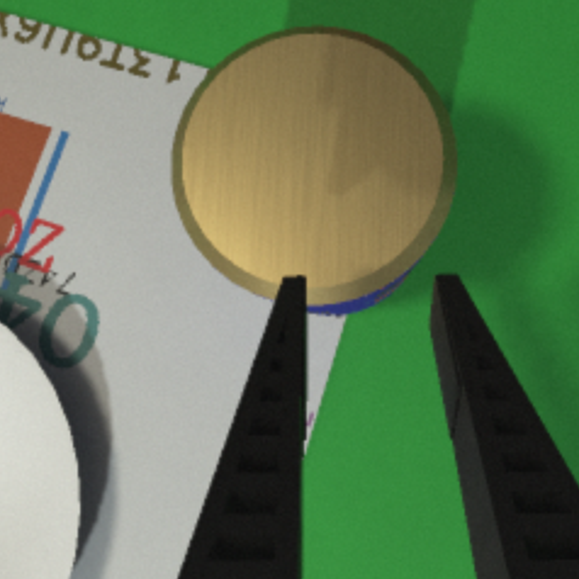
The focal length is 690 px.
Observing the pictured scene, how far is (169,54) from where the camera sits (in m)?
0.293

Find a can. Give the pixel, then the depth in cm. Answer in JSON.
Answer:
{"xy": [315, 166], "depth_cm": 17.1}

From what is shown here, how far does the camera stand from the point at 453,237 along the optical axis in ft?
0.905

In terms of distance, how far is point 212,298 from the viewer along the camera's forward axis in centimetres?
28.4

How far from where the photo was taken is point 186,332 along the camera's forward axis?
0.284 meters

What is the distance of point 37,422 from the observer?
273 mm
